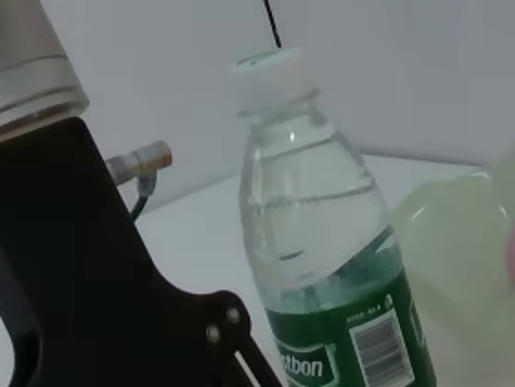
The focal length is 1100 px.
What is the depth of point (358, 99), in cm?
97.6
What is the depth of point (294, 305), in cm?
43.4
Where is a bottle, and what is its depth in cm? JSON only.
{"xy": [316, 227], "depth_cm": 42.9}
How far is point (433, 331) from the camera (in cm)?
55.4
